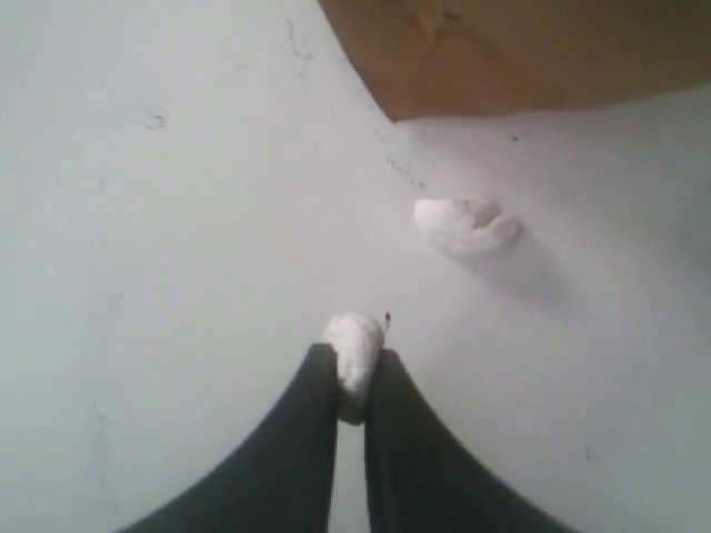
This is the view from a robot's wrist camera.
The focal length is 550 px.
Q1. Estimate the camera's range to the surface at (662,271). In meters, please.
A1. 0.159 m

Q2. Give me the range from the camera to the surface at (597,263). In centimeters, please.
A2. 16.0 cm

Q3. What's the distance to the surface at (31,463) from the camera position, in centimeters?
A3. 17.8 cm

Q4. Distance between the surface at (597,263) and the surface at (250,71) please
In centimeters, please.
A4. 11.8 cm

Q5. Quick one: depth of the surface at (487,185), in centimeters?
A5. 16.2 cm

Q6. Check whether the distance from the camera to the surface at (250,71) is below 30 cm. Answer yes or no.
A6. yes

